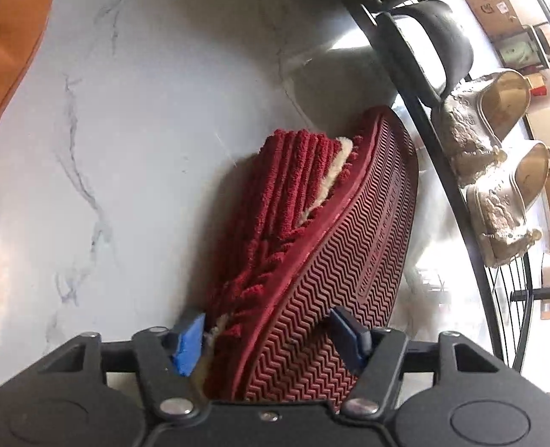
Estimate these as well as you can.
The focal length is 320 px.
camera range to the surface at (500, 129) (mm): 310
camera range to the surface at (506, 155) (mm): 238
camera range to the surface at (138, 350) (mm): 77
camera range to the surface at (154, 171) (mm): 167
camera range to the surface at (17, 152) (mm): 121
camera range to the surface at (265, 282) (mm): 147
